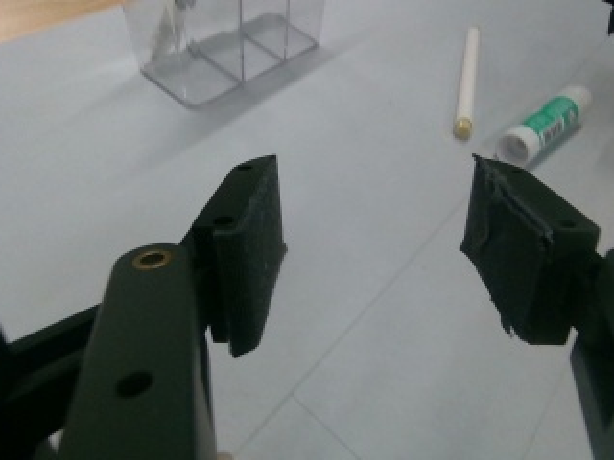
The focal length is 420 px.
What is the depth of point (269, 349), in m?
0.186
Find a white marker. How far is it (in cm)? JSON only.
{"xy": [472, 37], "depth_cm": 35.7}
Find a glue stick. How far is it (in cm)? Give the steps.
Pixel: (524, 140)
Edge pixels: (535, 114), (554, 138)
Apparent size = sqrt((554 - 535)^2 + (138 - 114)^2) = 31 px
Physical size ≈ 2.1 cm
Distance = focal length * physical size / apparent size = 420 * 2.1 / 31 = 28.5 cm
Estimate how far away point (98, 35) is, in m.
0.296
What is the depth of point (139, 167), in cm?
23.4
